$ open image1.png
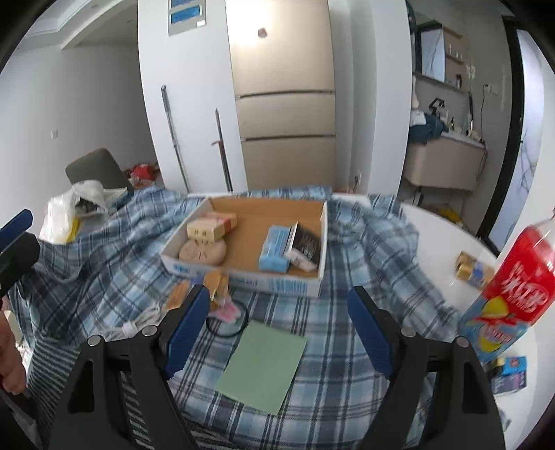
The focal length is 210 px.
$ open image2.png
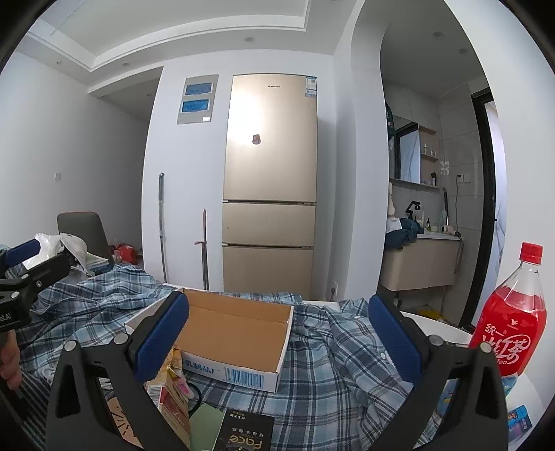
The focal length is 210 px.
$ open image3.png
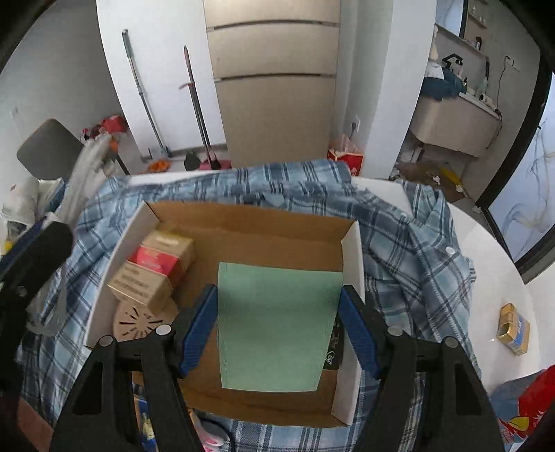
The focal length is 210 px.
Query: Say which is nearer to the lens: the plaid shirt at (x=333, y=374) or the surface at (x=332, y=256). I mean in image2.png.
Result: The plaid shirt at (x=333, y=374)
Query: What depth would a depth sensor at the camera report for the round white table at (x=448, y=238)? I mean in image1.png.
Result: 338 mm
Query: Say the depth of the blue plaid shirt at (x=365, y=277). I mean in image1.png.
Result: 282 mm
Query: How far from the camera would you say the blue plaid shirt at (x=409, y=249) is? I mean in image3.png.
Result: 193 mm
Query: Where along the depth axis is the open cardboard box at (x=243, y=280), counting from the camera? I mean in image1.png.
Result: 273 mm
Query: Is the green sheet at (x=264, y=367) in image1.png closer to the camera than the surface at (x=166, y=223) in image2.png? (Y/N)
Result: Y
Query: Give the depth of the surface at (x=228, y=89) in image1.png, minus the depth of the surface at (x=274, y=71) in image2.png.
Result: -210 mm
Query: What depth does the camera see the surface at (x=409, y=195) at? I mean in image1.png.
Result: 1699 mm
